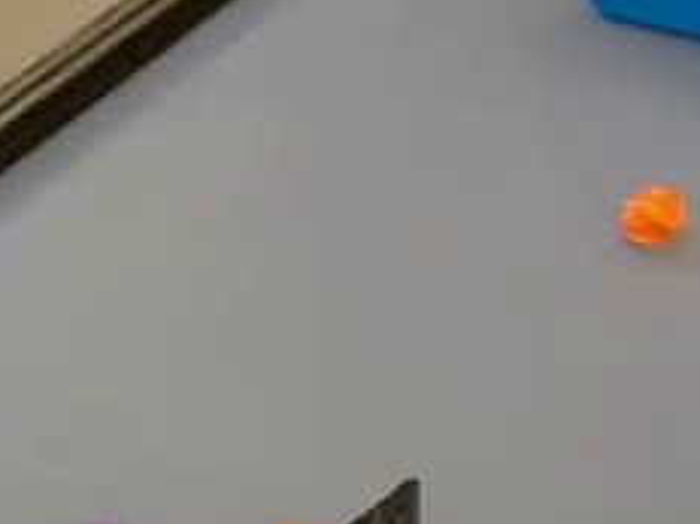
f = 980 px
Give me the range from the camera to the surface at (559, 489).

30.7 centimetres.

Measure the surface at (337, 298) to the surface at (559, 489), straight line.

11.6 centimetres.

I'm wondering how far the surface at (668, 349) is from the surface at (34, 289).

25.0 centimetres.

In terms of distance from the camera, does the surface at (34, 289) exceed the surface at (250, 1)?

No.

Need depth of the surface at (571, 286) from the camera.

36.0 centimetres.

